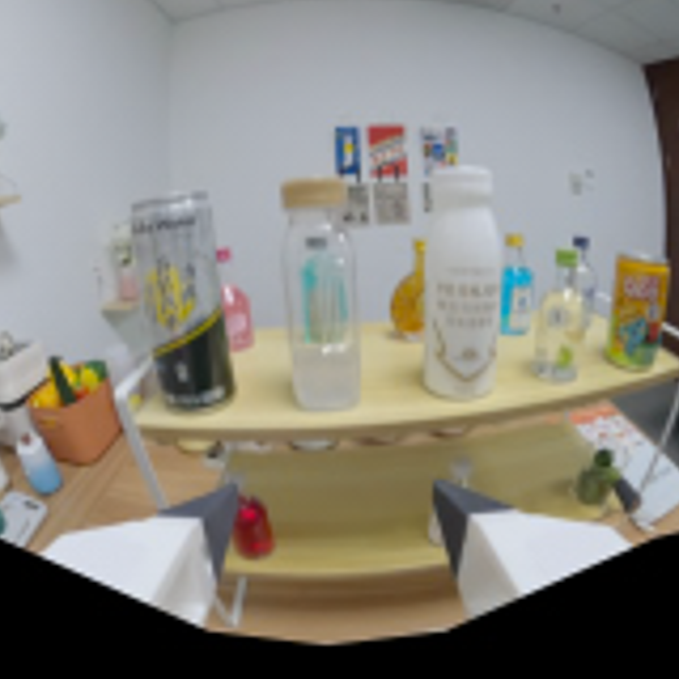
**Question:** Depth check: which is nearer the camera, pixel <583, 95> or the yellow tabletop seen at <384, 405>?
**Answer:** the yellow tabletop seen at <384, 405>

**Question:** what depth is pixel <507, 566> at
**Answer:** roughly 66 mm

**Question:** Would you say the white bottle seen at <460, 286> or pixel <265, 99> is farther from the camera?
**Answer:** pixel <265, 99>

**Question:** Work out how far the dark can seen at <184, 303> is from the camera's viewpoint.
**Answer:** roughly 212 mm

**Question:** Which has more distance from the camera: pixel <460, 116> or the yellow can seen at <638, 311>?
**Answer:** pixel <460, 116>

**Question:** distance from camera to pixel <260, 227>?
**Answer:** roughly 1955 mm

